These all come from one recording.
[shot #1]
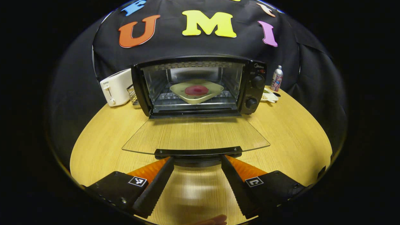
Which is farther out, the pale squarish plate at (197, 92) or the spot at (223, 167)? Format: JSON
{"value": "pale squarish plate at (197, 92)"}
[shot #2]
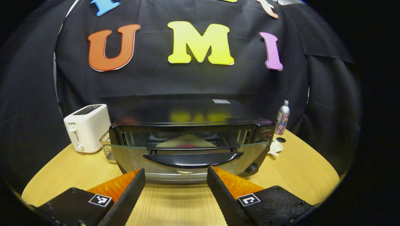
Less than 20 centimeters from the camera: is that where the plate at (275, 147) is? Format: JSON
{"value": false}
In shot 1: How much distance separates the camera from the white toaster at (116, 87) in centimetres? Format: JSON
{"value_cm": 33.0}
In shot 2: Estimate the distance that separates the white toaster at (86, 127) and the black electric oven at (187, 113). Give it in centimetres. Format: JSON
{"value_cm": 35.6}
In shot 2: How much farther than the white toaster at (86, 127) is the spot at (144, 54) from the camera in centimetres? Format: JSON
{"value_cm": 24.0}
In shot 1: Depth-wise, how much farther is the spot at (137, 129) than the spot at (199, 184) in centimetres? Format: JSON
{"value_cm": 12.2}
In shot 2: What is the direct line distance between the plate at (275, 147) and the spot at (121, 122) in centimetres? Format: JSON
{"value_cm": 54.9}
